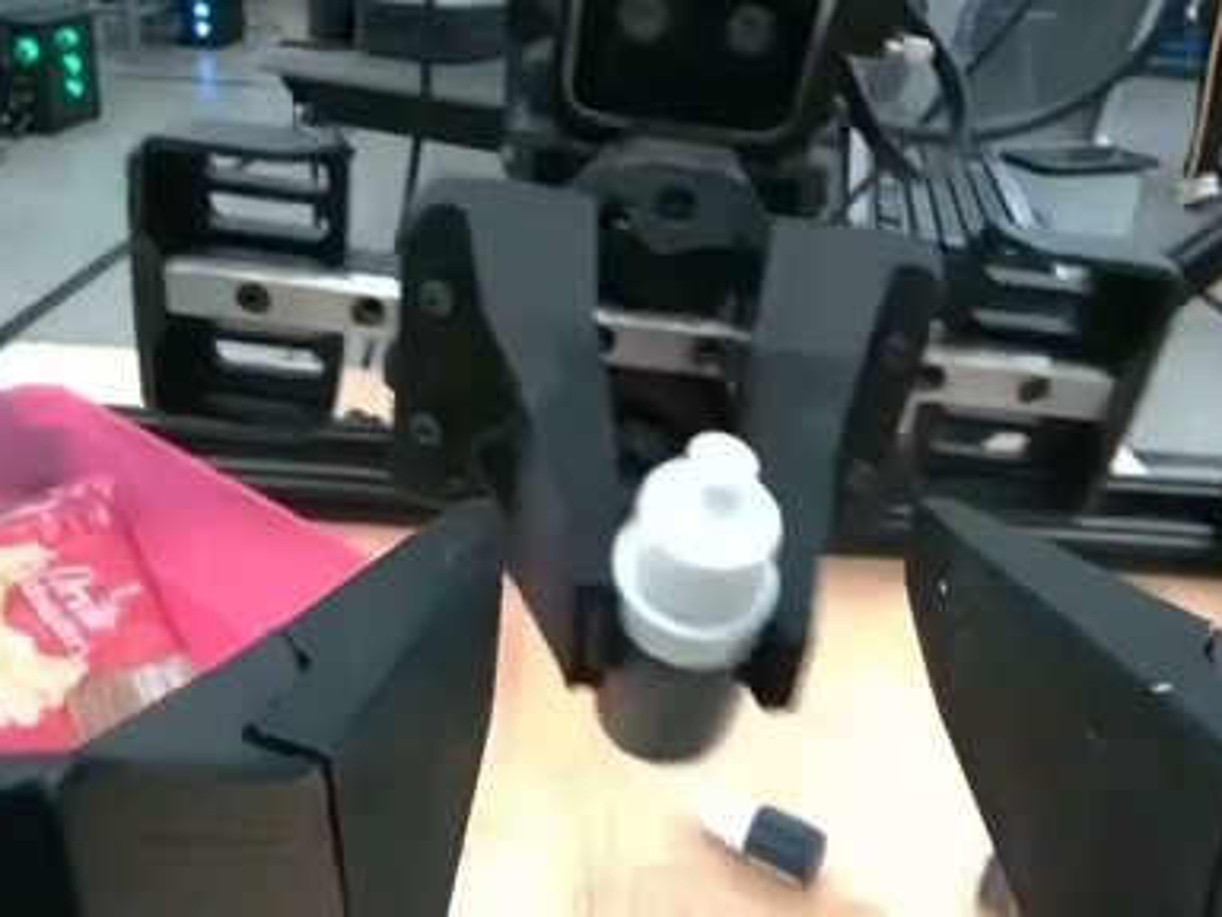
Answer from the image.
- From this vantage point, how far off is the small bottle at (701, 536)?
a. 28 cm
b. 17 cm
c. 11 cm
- c
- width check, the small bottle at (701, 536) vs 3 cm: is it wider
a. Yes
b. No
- b
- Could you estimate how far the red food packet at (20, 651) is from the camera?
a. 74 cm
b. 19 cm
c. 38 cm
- c
